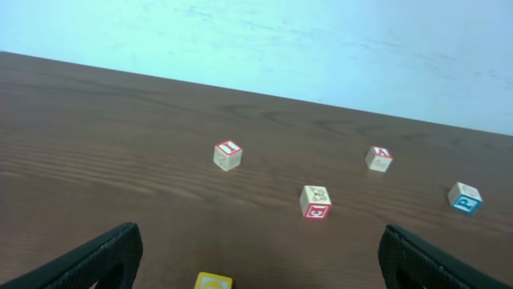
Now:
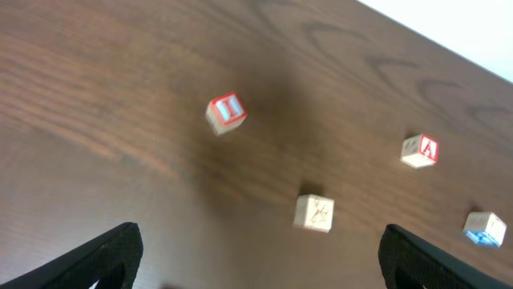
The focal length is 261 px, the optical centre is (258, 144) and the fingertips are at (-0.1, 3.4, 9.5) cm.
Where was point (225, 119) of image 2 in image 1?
[228, 153]
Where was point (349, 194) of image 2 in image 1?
[340, 194]
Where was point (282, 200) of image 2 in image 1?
[287, 203]
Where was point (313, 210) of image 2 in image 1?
[311, 194]
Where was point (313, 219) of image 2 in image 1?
[314, 199]
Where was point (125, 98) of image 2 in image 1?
[155, 160]
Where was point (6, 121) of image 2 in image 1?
[73, 181]
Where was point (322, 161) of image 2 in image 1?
[308, 177]
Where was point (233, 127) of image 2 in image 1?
[235, 165]
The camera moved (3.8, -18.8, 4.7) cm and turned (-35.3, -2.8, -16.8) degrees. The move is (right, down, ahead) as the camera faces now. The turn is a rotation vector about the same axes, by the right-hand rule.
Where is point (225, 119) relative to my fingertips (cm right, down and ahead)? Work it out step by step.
Match in image 1: (228, 153)
Lens distortion: small
Without the rotation = (228, 153) rotated by (35.3, 2.8, 16.8) degrees = (262, -34)
Shift in y = -34 - 119 = -153 px
Pixels from centre = -34 - 144 = -178 px
Depth = (focal length * move down - pixels from centre * move ahead) / shift = (261 * (-18.8) - (-178) * 4.7) / (-153) = (-4906.8 - (-836.6)) / (-153) = -4070.2 / (-153) = 26.6 cm
Right of the camera = (x - centre x) * depth / focal length = (225 - 258) * 26.6 / 261 = -3.4 cm
Down from the camera = (y - centre y) * depth / focal length = (119 - 144) * 26.6 / 261 = -2.5 cm
From the fingertips = (right, down, depth) - fingertips = (-3.4, -2.5, 26.6) - (-0.1, 3.4, 9.5) = (-3.3, -5.9, 17.1) cm
Between the fingers? no
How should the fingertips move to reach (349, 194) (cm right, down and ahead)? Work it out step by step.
Match in image 1: (340, 194)
Lens distortion: small
Without the rotation = (340, 194) rotated by (35.3, 2.8, 16.8) degrees = (365, 54)
Shift in y = 54 - 194 = -140 px
Pixels from centre = 54 - 144 = -90 px
Depth = (focal length * move down - pixels from centre * move ahead) / shift = (261 * (-18.8) - (-90) * 4.7) / (-140) = (-4906.8 - (-423)) / (-140) = -4483.8 / (-140) = 32.0 cm
Right of the camera = (x - centre x) * depth / focal length = (349 - 258) * 32.0 / 261 = 11.2 cm
Down from the camera = (y - centre y) * depth / focal length = (194 - 144) * 32.0 / 261 = 6.1 cm
From the fingertips = (right, down, depth) - fingertips = (11.2, 6.1, 32.0) - (-0.1, 3.4, 9.5) = (11.3, 2.7, 22.5) cm
Between the fingers? no
